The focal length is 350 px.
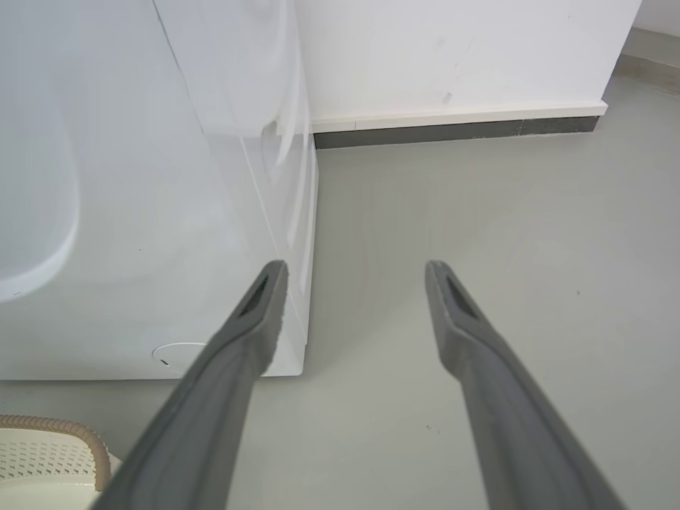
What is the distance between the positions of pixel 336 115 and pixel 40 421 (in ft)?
2.44

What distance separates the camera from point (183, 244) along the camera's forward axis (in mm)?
270

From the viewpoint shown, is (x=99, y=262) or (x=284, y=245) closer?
(x=99, y=262)

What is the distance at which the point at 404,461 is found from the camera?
1.379ft

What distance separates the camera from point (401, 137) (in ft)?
2.77

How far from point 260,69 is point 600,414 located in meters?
0.57

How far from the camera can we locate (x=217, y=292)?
32.1 centimetres

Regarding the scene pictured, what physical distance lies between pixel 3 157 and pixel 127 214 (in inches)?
3.55

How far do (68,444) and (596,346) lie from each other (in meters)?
0.66

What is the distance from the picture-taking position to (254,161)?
30.1 cm

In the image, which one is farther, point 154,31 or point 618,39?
point 618,39

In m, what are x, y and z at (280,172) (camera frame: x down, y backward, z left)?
(-0.095, -0.401, 0.069)

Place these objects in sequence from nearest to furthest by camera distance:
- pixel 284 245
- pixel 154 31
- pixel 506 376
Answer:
pixel 506 376 → pixel 154 31 → pixel 284 245

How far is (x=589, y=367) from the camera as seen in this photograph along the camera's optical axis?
1.528ft

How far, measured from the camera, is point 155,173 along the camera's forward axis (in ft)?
0.72

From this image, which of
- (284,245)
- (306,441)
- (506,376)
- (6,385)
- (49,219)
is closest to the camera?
(506,376)

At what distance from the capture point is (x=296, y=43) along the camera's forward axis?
627 mm

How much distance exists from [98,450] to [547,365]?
532 mm

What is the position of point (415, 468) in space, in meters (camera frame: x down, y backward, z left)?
(0.256, -0.414, -0.090)

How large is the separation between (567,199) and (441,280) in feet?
2.38

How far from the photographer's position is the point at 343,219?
2.306 feet

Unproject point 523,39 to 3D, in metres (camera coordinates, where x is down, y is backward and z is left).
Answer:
(-0.433, -0.672, -0.368)

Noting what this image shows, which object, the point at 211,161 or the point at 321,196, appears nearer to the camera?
the point at 211,161
